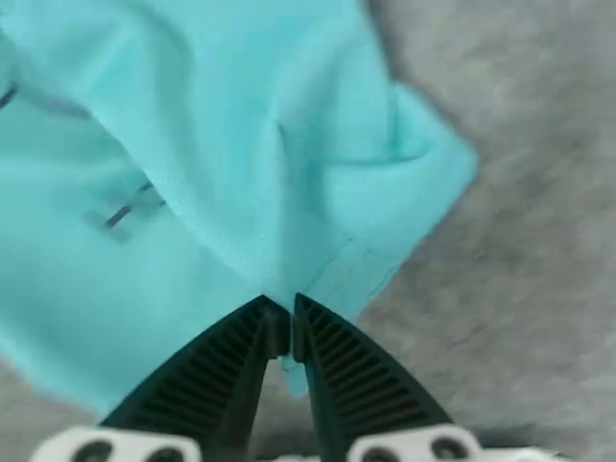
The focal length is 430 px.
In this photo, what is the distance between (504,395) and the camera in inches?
8.83

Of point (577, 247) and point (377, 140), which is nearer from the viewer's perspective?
point (377, 140)

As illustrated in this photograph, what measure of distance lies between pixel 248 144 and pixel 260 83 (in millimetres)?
21

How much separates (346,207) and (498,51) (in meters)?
0.09

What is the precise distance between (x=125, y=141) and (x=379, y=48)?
0.10m

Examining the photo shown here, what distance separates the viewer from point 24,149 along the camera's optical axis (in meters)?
0.15

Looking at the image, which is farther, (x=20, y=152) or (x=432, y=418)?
(x=20, y=152)

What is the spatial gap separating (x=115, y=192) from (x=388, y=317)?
12.6 cm

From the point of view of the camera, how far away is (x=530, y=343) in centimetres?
21.5

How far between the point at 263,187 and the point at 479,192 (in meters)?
0.09

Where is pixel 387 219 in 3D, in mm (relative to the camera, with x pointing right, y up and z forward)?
(26, 4, 165)

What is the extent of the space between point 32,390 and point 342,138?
6.79 inches

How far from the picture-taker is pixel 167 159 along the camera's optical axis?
0.491ft

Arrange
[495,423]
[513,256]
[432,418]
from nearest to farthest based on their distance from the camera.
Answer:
[432,418], [513,256], [495,423]

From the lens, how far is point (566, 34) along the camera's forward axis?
17.0 centimetres

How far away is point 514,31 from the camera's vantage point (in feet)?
0.55

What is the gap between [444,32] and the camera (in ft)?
0.54

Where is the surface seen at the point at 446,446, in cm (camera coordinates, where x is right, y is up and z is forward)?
(2.2, -3.6, 7.4)

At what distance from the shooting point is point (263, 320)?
0.380 feet

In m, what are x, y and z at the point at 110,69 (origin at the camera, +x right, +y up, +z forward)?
(-0.069, 0.054, 0.145)

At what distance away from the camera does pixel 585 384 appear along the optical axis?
0.751 ft

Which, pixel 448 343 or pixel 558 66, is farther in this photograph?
pixel 448 343

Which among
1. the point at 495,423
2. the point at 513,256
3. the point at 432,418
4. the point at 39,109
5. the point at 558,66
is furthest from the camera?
the point at 495,423
